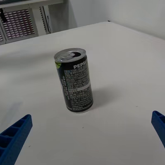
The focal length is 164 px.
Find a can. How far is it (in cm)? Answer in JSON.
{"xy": [74, 79], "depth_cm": 25.7}
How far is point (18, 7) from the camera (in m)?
1.441
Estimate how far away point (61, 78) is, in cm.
26.4
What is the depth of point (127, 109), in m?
0.282
